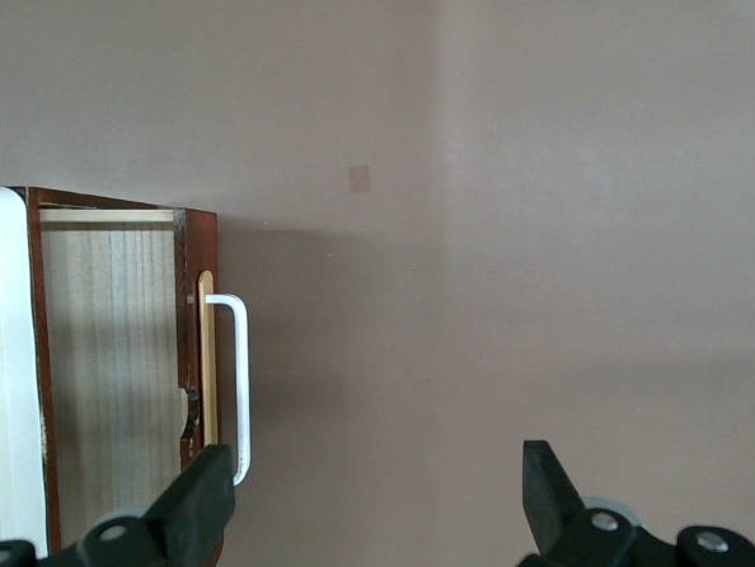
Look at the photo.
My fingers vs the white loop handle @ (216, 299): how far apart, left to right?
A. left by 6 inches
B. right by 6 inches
A
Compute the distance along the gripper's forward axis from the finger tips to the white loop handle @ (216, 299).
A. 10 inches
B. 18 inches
A
